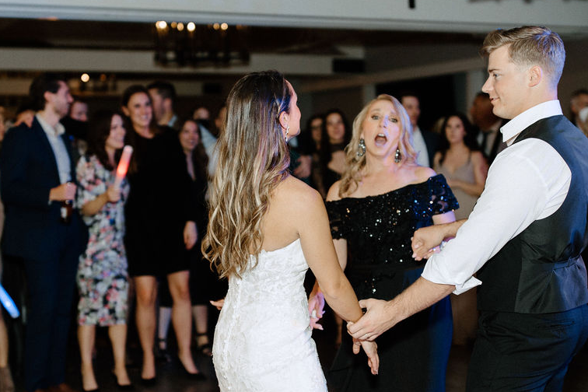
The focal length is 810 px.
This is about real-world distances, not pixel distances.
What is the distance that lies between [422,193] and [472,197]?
256 cm

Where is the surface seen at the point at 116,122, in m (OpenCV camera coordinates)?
(-0.98, -0.41, 4.51)

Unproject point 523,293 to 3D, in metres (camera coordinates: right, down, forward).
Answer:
(0.57, 0.24, 1.98)

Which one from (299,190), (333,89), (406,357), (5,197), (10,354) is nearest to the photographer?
(299,190)

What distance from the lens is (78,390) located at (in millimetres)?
4724

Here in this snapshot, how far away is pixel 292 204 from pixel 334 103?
1119 cm

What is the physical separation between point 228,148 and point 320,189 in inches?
143

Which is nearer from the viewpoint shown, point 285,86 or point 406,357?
point 285,86

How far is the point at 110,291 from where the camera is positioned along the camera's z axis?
453cm

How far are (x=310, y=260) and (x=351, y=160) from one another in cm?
126

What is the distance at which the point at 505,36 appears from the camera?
2.10 metres

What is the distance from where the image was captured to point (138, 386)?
4768 millimetres

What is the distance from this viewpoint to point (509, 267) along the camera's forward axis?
2015 mm

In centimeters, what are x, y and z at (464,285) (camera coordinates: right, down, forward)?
(44, 23, 207)

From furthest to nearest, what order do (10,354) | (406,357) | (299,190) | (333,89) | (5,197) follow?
(333,89) → (10,354) → (5,197) → (406,357) → (299,190)

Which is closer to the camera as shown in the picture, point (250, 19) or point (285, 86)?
point (285, 86)

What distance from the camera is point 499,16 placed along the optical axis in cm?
630

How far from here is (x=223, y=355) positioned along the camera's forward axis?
86.8 inches

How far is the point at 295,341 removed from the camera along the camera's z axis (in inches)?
85.1

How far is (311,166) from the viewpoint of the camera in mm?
5846

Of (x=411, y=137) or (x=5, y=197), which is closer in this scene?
(x=411, y=137)

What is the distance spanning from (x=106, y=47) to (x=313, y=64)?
9.50 ft

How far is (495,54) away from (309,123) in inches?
163
